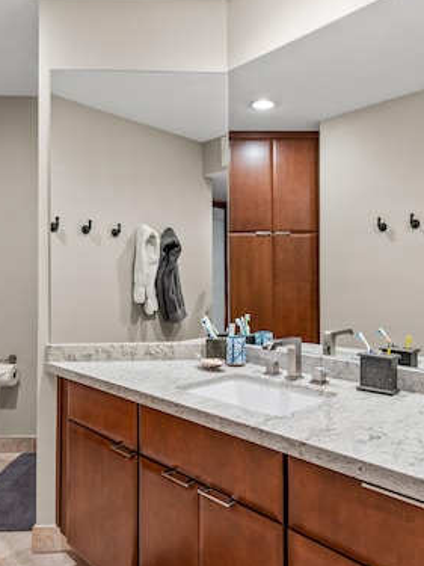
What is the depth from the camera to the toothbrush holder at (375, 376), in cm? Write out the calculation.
Edges: (378, 352), (378, 393)
Physical size across the view ~ 13.8 cm
Size in pixels = 393 - 352 = 41 px
Focal length ~ 450 px
Distance from the camera = focal length * physical size / size in pixels = 450 * 13.8 / 41 = 151.5 cm
